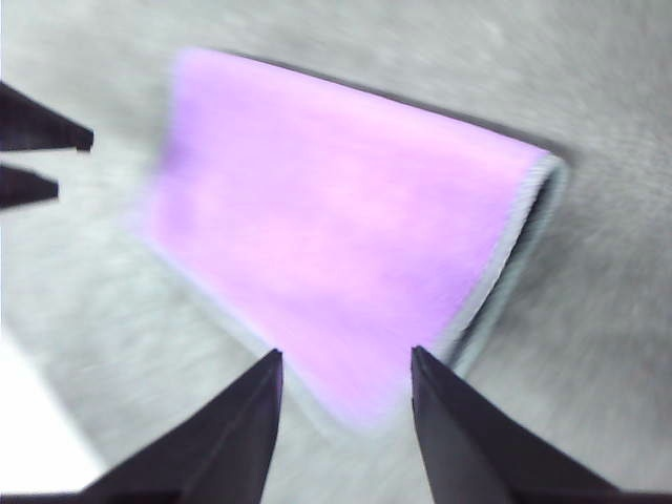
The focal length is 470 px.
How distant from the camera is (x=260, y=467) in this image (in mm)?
101

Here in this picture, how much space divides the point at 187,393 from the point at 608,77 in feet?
0.854

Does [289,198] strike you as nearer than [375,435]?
No

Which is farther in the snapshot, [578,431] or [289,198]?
[289,198]

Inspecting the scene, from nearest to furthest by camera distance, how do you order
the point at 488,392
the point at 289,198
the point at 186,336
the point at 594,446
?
the point at 594,446, the point at 488,392, the point at 289,198, the point at 186,336

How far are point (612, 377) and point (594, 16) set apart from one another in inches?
5.26

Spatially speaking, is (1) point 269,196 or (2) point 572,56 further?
(1) point 269,196

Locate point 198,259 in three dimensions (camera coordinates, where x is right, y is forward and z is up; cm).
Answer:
(-8.6, 28.1, -0.5)

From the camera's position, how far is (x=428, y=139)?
195mm

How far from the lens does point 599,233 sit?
17.0 cm

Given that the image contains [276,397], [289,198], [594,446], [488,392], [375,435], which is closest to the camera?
[276,397]

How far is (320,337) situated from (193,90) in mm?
166

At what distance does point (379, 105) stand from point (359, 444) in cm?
15.2

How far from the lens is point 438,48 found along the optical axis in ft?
0.719

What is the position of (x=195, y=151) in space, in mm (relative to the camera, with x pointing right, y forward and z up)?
(-89, 285, 59)

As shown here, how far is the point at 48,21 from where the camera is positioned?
48.5 cm

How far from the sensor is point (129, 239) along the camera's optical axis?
1.102ft

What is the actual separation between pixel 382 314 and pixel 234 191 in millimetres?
115

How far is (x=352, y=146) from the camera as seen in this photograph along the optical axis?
22.2cm

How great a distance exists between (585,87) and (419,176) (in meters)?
0.069

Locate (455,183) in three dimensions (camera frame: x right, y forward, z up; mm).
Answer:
(43, 186, 26)

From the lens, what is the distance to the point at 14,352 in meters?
0.406

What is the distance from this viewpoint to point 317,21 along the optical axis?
0.870 feet
